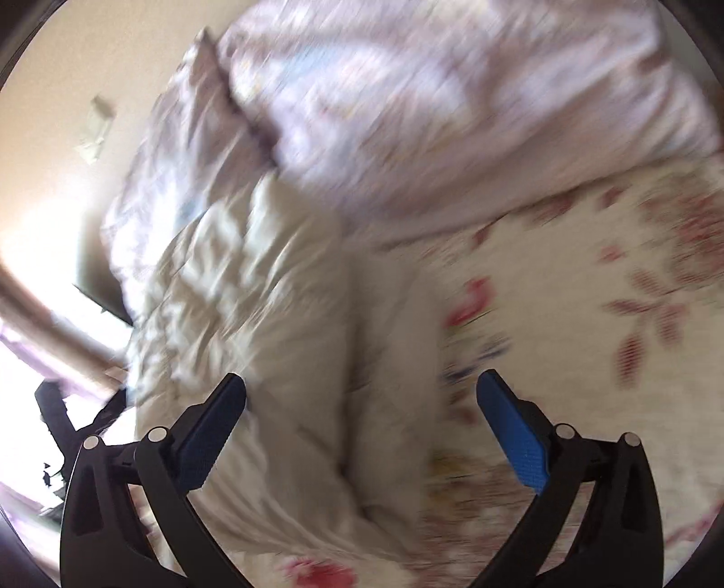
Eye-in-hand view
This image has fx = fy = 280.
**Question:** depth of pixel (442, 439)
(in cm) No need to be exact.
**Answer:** From the lens, pixel (442, 439) is about 16 cm away.

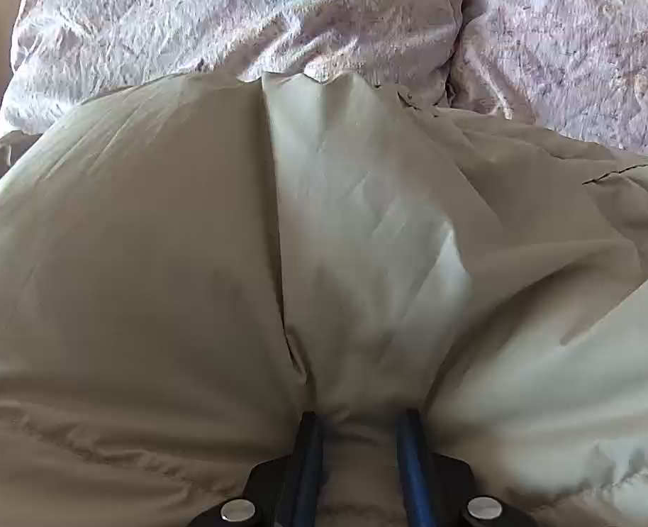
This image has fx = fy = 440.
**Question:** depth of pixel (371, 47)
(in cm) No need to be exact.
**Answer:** From the lens, pixel (371, 47) is about 32 cm away.

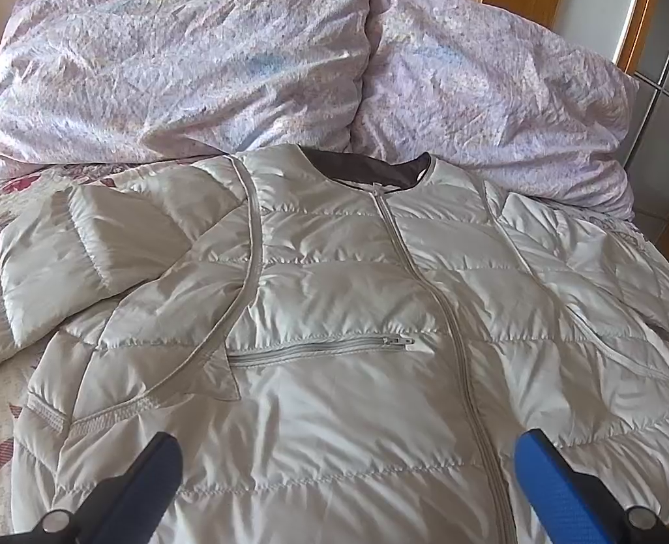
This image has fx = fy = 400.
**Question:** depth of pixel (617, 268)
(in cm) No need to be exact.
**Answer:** From the lens, pixel (617, 268) is about 44 cm away.

